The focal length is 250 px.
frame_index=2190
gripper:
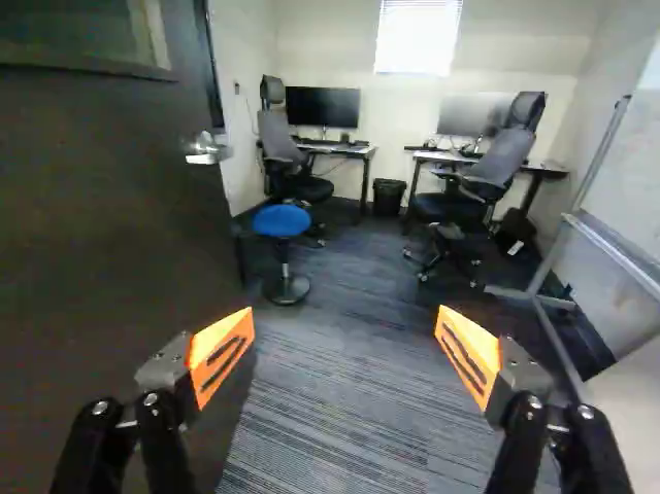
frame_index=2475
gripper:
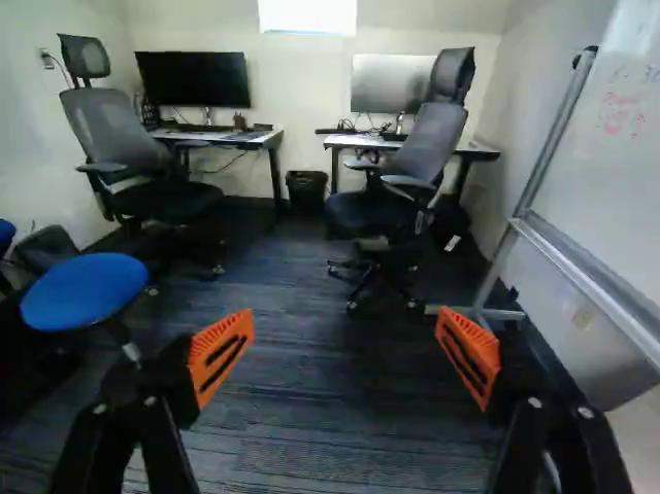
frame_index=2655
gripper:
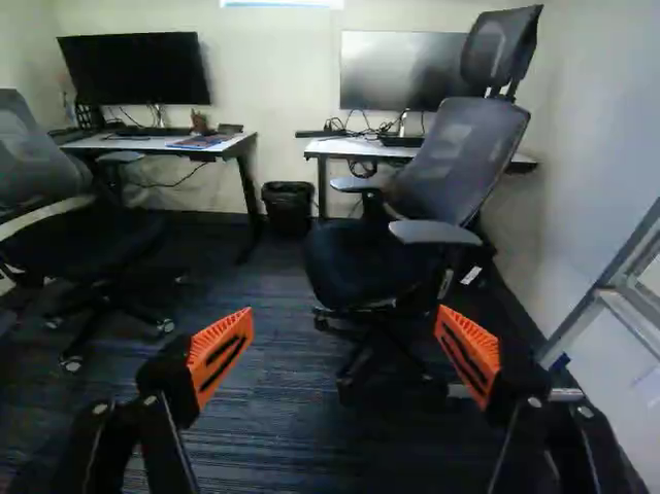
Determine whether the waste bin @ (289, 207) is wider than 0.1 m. yes
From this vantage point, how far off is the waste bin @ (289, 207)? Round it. 1.8 m
